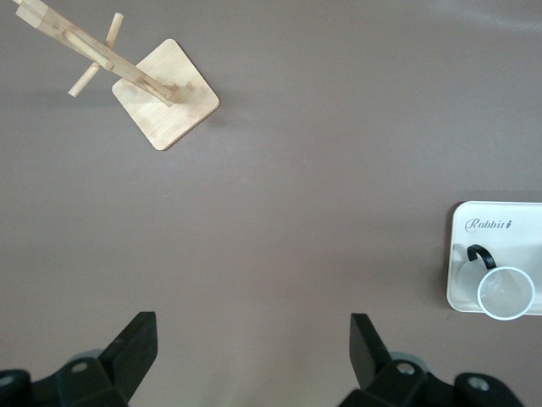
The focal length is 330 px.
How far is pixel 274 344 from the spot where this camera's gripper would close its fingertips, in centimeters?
56.8

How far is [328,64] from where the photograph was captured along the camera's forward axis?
628mm

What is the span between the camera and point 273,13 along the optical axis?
62.5cm

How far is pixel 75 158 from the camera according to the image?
67.6 centimetres

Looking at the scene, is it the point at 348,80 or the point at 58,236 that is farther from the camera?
the point at 58,236

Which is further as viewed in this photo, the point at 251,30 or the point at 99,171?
the point at 99,171

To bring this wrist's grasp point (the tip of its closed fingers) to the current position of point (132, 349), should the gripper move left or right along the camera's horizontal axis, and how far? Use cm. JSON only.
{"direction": "left", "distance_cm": 4.4}

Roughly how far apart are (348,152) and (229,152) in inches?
9.27

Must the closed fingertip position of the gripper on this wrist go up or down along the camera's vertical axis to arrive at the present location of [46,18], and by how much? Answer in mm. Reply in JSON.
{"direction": "up", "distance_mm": 247}

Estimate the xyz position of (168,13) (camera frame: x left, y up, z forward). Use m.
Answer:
(0.207, 0.378, 0.637)

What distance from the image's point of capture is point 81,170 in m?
0.678

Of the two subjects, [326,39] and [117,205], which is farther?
[117,205]

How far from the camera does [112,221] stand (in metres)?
0.683

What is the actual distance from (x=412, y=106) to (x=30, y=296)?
88.8cm

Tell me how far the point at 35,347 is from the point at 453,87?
1.026 metres

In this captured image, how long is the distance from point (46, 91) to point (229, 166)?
409 mm

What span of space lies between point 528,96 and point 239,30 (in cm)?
56.1

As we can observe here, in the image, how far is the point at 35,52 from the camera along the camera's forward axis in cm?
66.1

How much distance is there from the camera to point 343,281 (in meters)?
0.665

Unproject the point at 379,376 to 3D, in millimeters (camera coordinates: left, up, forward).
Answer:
(-35, -56, 107)

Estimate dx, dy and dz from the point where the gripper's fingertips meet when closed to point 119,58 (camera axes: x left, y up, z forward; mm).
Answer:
(199, 264, 279)

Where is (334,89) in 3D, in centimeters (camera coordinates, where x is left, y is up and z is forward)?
(-11.7, 22.7, 63.2)

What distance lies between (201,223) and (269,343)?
0.289 metres

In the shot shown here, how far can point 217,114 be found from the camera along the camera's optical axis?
0.650 metres

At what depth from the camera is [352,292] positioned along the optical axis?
26.20 inches
